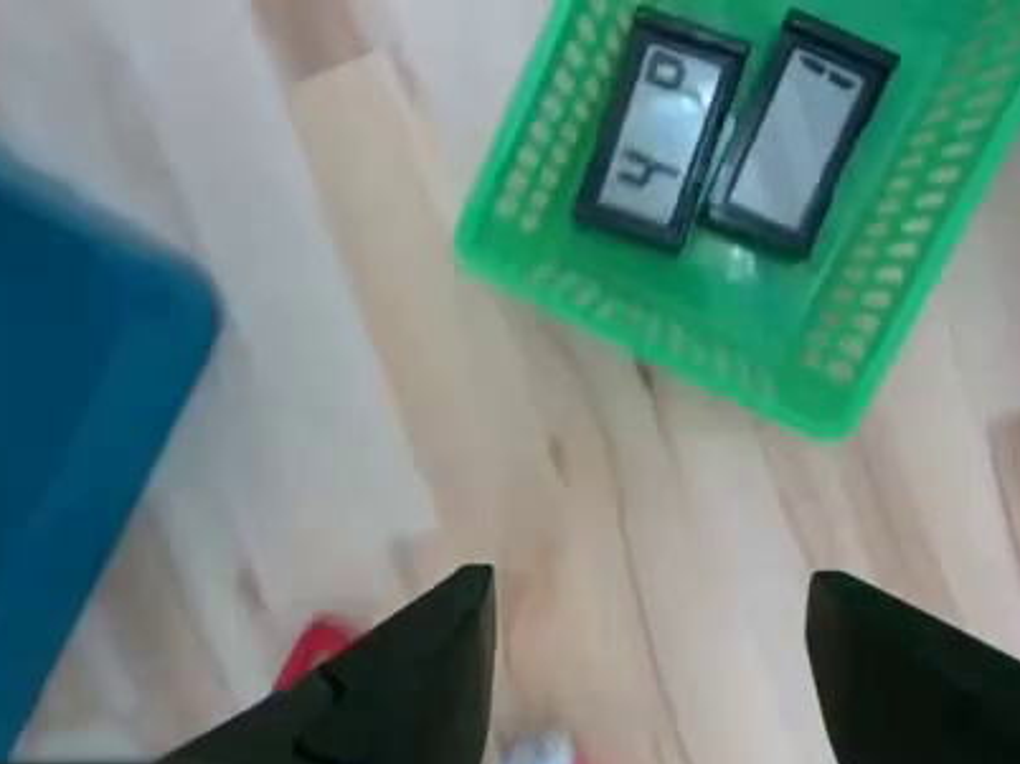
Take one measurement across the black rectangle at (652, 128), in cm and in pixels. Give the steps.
True size ~ 3.4 cm
Opposite edges: (605, 113), (714, 148)
Apparent size = sqrt((714 - 605)**2 + (148 - 113)**2) = 114 px
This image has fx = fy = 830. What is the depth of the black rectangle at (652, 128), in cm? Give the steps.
Depth = focal length * true size / apparent size = 830 * 3.4 / 114 = 24.8 cm
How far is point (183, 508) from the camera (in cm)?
28.8
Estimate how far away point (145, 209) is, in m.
0.272
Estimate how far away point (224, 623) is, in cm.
29.3
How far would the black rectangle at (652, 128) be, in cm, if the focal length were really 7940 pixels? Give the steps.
Depth = focal length * true size / apparent size = 7940 * 3.4 / 114 = 236.8 cm
